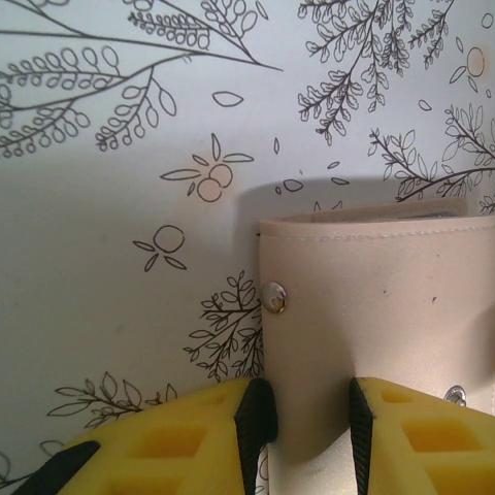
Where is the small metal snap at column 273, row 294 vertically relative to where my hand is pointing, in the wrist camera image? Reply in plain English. Estimate: 27 millimetres up.
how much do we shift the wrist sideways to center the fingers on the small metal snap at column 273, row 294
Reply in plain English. Roughly 7 millimetres left.
